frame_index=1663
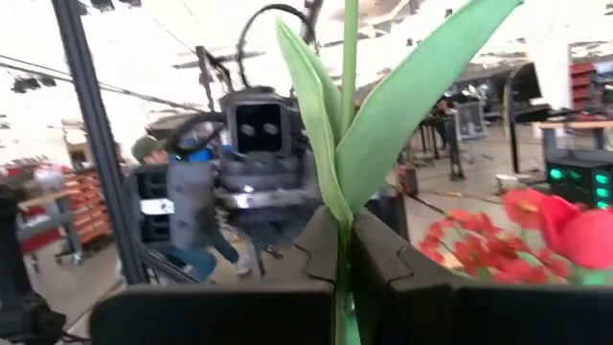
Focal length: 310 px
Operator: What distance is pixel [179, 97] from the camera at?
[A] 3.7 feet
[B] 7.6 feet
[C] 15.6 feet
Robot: [C] 15.6 feet
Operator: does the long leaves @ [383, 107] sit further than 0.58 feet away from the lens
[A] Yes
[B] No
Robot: [B] No
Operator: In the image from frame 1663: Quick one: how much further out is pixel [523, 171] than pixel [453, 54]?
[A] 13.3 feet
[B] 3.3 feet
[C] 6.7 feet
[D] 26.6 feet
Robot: [A] 13.3 feet
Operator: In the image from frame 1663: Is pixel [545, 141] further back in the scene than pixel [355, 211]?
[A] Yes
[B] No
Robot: [A] Yes
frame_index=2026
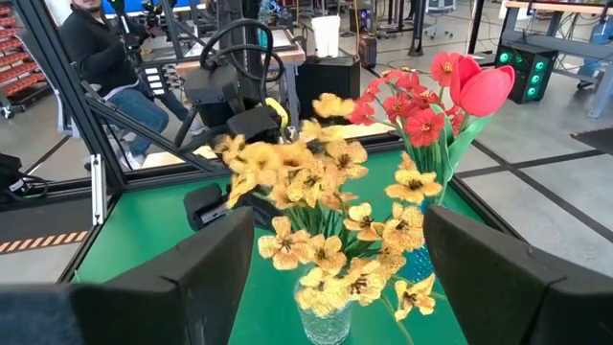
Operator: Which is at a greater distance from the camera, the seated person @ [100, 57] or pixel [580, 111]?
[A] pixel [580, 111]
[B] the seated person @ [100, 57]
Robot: [A] pixel [580, 111]
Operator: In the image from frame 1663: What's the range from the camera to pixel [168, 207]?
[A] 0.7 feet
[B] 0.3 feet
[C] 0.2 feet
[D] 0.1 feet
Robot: [A] 0.7 feet
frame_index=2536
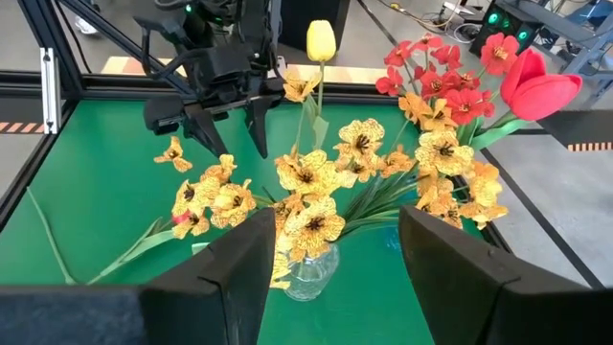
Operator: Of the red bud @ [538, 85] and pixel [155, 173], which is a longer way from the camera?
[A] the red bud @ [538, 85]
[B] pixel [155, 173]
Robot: [B] pixel [155, 173]
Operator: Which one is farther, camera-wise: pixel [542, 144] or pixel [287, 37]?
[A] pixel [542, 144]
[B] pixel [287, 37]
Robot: [B] pixel [287, 37]
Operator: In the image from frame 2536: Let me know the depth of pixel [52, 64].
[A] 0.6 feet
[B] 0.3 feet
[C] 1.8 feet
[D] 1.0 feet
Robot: [C] 1.8 feet
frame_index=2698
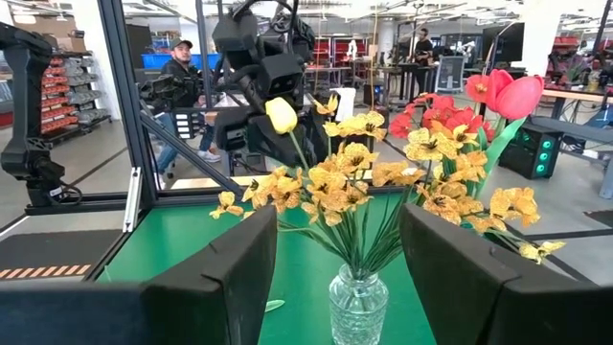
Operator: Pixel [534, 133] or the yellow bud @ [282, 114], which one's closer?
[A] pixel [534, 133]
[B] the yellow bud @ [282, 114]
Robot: [B] the yellow bud @ [282, 114]
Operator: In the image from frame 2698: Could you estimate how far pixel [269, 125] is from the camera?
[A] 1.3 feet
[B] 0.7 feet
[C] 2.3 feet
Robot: [A] 1.3 feet
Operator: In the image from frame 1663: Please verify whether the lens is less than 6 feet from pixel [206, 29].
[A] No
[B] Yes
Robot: [A] No
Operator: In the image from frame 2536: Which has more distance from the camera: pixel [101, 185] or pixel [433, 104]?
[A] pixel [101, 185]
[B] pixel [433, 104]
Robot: [A] pixel [101, 185]
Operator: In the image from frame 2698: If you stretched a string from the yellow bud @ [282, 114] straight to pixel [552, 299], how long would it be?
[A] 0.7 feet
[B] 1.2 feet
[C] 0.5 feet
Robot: [B] 1.2 feet
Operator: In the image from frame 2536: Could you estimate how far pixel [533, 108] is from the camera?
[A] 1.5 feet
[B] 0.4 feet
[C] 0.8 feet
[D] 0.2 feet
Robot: [C] 0.8 feet
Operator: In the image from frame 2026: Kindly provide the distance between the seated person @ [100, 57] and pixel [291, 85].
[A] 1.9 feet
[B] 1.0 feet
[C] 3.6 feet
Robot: [C] 3.6 feet
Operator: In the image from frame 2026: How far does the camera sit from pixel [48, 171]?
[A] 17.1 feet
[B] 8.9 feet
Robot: [B] 8.9 feet
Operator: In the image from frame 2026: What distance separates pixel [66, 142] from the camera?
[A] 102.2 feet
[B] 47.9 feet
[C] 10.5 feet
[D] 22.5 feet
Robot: [C] 10.5 feet
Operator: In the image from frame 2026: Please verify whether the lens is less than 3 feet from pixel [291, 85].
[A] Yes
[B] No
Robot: [B] No
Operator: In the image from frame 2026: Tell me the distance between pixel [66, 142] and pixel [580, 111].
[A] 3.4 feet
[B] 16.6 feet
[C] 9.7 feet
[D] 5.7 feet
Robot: [B] 16.6 feet
